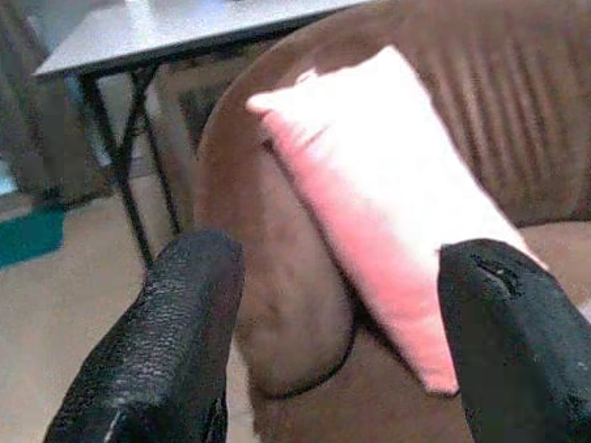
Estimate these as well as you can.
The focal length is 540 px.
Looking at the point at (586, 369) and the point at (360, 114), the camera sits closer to the point at (586, 369).
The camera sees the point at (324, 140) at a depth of 580 mm.
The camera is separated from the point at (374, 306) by 605 mm.
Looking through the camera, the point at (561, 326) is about 68 mm away.
